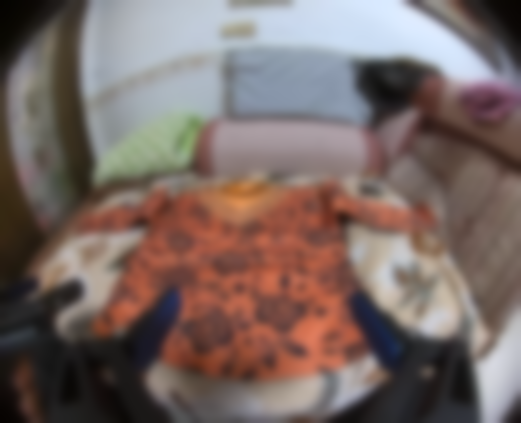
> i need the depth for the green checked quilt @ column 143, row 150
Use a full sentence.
From where the picture was taken, the green checked quilt @ column 143, row 150 is about 26.3 inches away.
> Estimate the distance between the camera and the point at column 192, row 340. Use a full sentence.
From the viewpoint of this photo, the point at column 192, row 340 is 10.0 inches away.
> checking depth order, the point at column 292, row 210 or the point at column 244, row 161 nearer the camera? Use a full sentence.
Between the point at column 292, row 210 and the point at column 244, row 161, the lens is nearest to the point at column 292, row 210.
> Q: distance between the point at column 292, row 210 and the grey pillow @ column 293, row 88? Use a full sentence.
The straight-line distance between the point at column 292, row 210 and the grey pillow @ column 293, row 88 is 22.8 inches.
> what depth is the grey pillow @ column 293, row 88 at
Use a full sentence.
The grey pillow @ column 293, row 88 appears at a camera distance of 27.8 inches.
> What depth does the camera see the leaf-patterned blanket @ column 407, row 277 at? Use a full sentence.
The scene depth at the leaf-patterned blanket @ column 407, row 277 is 12.9 inches.
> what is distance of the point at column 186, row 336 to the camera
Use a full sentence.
Looking through the camera, the point at column 186, row 336 is about 10.1 inches away.
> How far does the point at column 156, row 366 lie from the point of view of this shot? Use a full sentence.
The distance between the lens and the point at column 156, row 366 is 8.7 inches.
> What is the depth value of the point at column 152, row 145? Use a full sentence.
The point at column 152, row 145 sits 26.4 inches from the camera.
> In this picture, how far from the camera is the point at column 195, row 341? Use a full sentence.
Measured from the camera, the point at column 195, row 341 is 10.0 inches away.
